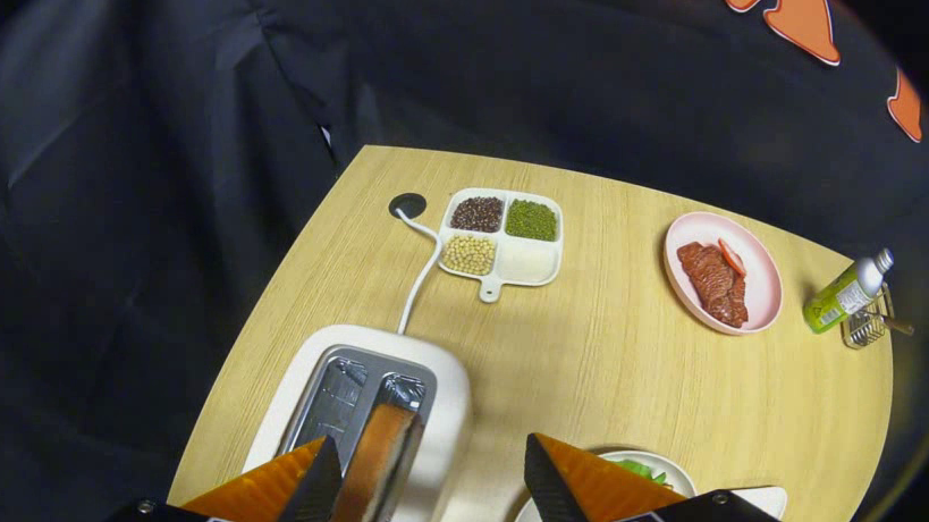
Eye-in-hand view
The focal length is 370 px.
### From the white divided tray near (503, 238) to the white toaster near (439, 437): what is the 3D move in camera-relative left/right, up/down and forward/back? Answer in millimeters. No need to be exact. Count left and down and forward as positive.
[87, 180, -262]

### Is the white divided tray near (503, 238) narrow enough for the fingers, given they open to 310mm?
yes

